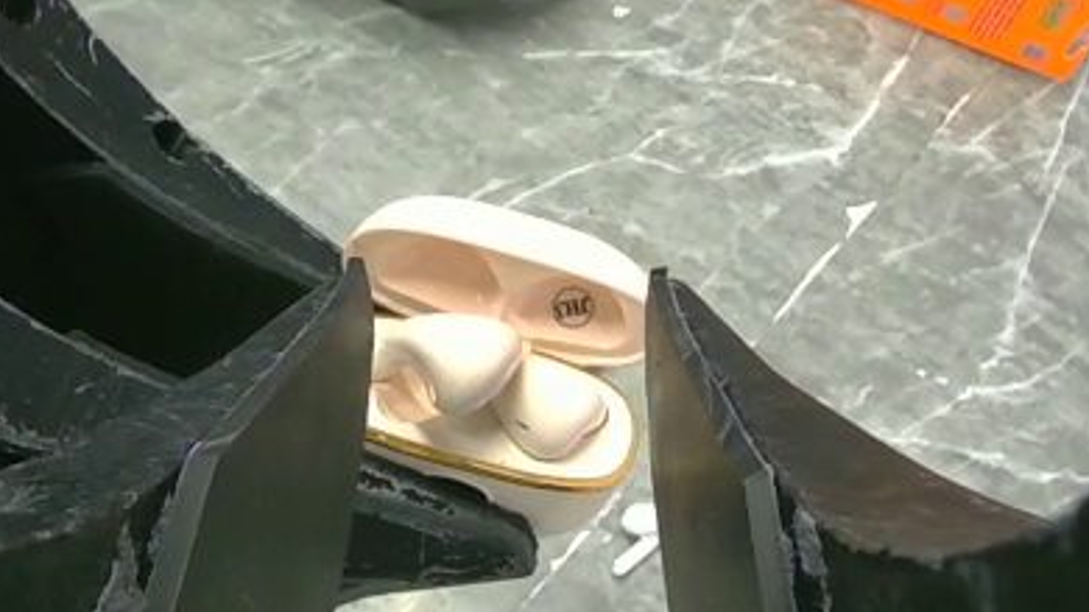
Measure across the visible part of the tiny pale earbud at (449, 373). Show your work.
Real span ≈ 1.6 cm
Edge pixels: (444, 313), (454, 415)
Span in pixels = sqrt((454 - 444)^2 + (415 - 313)^2) = 102 px
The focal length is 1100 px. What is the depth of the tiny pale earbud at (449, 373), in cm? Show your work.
Distance = focal length * real span / span in pixels = 1100 * 1.6 / 102 = 17.3 cm
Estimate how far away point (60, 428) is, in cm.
14.4
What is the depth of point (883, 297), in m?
0.548
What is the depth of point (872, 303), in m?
0.544
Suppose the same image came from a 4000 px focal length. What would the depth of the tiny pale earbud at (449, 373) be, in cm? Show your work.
Distance = focal length * real span / span in pixels = 4000 * 1.6 / 102 = 62.7 cm
